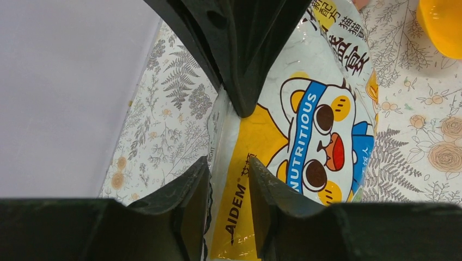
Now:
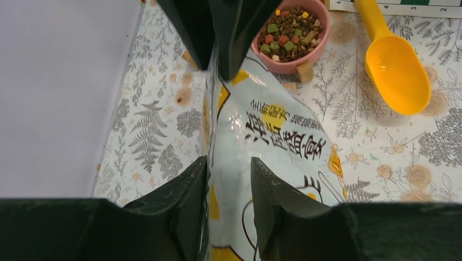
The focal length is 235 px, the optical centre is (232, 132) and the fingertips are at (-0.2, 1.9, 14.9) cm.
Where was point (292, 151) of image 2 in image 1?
[336, 56]
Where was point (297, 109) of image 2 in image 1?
[349, 9]
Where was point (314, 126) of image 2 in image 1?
[361, 35]
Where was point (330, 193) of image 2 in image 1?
[364, 111]
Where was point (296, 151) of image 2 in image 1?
[338, 58]
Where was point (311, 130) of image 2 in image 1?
[357, 39]
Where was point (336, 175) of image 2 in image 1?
[372, 99]
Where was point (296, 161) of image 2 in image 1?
[338, 66]
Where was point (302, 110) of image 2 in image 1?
[353, 12]
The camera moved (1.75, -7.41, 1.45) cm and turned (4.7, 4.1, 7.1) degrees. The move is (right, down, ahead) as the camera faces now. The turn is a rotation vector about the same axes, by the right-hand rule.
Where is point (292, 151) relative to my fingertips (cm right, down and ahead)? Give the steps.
Match in image 1: (336, 56)
Lens distortion: small
With the camera's turn undone = (336, 56) rotated by (-4.7, -4.1, -7.1) degrees = (306, 68)
Parallax in y = 68 - 151 = -83 px
Pixels from centre = 68 - 132 = -64 px
Depth = (focal length · move down - pixels from centre · move ahead) / parallax = (235 · (-7.41) - (-64) · 1.45) / (-83) = (-1741.35 - (-92.8)) / (-83) = -1648.55 / (-83) = 19.9 cm
Right of the camera = (x - centre x) · depth / focal length = (292 - 232) · 19.9 / 235 = 5.1 cm
Down from the camera = (y - centre y) · depth / focal length = (151 - 132) · 19.9 / 235 = 1.6 cm
From the fingertips = (right, down, depth) - fingertips = (5.1, 1.6, 19.9) - (-0.2, 1.9, 14.9) = (5.3, -0.3, 5.0) cm
If I closed now, would that point be between the fingertips? no
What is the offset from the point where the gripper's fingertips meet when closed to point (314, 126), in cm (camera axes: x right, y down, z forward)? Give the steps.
Match in image 1: (361, 35)
Lens distortion: small
With the camera's turn undone = (361, 35) rotated by (-4.7, -4.1, -7.1) degrees = (326, 47)
Parallax in y = 47 - 126 = -79 px
Pixels from centre = 47 - 132 = -85 px
Depth = (focal length · move down - pixels from centre · move ahead) / parallax = (235 · (-7.41) - (-85) · 1.45) / (-79) = (-1741.35 - (-123.25)) / (-79) = -1618.1 / (-79) = 20.5 cm
Right of the camera = (x - centre x) · depth / focal length = (314 - 232) · 20.5 / 235 = 7.2 cm
Down from the camera = (y - centre y) · depth / focal length = (126 - 132) · 20.5 / 235 = -0.5 cm
From the fingertips = (right, down, depth) - fingertips = (7.2, -0.5, 20.5) - (-0.2, 1.9, 14.9) = (7.4, -2.4, 5.6) cm
If I closed now, would that point be between the fingertips? no
